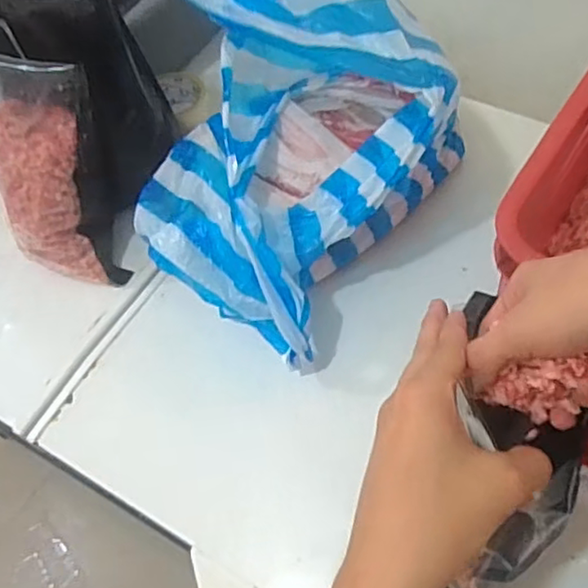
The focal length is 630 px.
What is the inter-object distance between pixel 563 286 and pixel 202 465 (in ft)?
1.44

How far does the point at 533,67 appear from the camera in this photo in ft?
2.88

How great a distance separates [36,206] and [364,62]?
383 mm

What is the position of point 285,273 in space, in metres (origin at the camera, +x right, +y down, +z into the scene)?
(-0.007, -0.019, 0.605)

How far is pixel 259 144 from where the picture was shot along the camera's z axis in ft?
2.17

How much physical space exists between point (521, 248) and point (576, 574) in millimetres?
311

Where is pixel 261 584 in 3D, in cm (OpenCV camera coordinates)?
(-2.8, 26.4, 57.7)

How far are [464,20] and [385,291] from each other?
1.488 feet

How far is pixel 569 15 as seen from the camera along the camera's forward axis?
82.7cm

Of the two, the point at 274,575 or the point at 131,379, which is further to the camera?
the point at 131,379

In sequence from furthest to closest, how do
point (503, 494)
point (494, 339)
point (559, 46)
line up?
point (559, 46) → point (494, 339) → point (503, 494)

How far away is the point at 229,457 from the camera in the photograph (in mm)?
639

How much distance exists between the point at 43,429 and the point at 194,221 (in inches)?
10.85

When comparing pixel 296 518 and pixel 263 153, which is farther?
pixel 263 153

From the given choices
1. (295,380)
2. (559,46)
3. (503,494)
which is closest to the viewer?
(503,494)

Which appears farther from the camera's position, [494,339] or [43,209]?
[43,209]

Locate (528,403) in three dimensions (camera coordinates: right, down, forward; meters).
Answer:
(0.141, 0.066, 0.367)

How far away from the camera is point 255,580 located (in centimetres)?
57.9

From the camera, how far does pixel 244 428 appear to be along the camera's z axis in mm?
646

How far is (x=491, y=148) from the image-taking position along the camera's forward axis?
2.518ft

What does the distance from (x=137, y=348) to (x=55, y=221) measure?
0.16 metres

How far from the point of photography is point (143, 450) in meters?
0.66

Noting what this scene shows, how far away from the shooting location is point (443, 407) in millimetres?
312
